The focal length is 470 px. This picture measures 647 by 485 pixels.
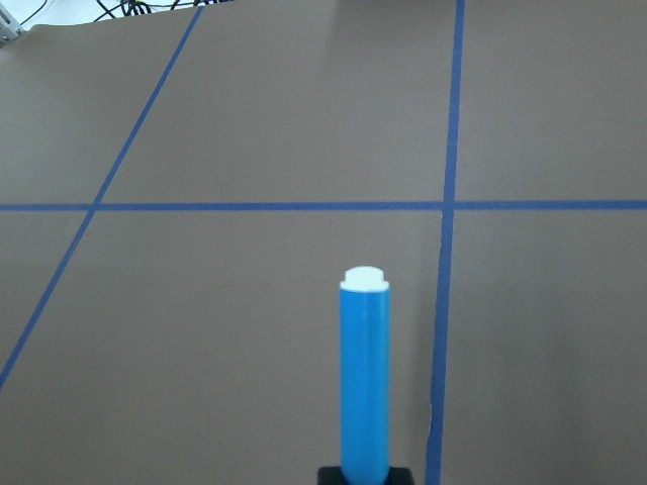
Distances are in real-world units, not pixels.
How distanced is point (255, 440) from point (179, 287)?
169 millimetres

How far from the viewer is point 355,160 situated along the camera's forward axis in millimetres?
489

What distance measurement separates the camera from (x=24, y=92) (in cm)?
73.7

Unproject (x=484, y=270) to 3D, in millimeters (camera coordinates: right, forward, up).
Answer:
(134, 388, -25)

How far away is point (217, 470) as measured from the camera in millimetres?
352

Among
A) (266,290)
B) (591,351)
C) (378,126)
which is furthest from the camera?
(378,126)

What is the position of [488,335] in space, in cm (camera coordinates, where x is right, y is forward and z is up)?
(12.7, 35.8, -7.3)

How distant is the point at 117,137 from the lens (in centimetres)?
61.2

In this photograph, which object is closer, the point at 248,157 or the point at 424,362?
the point at 424,362

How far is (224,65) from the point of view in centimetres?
64.3

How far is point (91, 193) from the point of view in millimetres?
562

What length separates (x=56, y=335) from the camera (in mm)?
458

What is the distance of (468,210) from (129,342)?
0.335 m

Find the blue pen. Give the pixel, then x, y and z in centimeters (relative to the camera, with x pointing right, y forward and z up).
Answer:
(364,375), at (1.2, 13.8, -4.0)

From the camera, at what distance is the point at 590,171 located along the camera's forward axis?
41.5 cm

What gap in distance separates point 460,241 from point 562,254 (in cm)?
8.1

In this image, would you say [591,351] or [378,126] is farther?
[378,126]

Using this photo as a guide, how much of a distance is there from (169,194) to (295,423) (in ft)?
0.989
